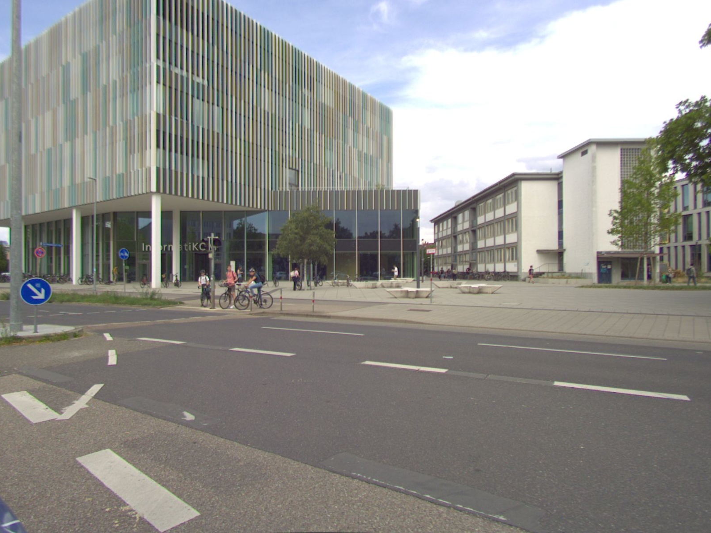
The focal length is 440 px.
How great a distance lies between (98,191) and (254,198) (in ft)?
49.7

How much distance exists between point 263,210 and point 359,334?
40.1 metres

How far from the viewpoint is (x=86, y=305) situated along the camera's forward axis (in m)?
22.0

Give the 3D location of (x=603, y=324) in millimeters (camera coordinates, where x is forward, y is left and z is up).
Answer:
(12927, -6927, -1577)

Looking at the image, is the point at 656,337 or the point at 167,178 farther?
the point at 167,178

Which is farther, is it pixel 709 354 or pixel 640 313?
pixel 640 313

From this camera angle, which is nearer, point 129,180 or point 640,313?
point 640,313

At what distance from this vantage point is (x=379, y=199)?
4980cm

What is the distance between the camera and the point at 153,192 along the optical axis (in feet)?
121

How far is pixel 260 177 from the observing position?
4816 cm

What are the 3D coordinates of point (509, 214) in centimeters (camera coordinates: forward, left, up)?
(5126, -1727, 574)

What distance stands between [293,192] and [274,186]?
8.77 ft

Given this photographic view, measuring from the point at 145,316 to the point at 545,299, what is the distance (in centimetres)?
1664

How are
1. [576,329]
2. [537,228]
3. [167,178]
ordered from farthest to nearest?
1. [537,228]
2. [167,178]
3. [576,329]

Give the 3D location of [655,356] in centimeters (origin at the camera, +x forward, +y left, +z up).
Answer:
(816, -524, -153)

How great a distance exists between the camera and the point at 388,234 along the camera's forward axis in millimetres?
49546

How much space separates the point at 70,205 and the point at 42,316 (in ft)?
115

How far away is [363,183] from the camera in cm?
6706

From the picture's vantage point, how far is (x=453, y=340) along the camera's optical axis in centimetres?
1014

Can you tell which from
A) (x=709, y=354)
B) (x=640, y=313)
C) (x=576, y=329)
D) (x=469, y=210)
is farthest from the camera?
(x=469, y=210)

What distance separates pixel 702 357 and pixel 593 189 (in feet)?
125

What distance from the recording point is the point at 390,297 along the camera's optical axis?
74.0ft

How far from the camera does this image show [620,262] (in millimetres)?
42272
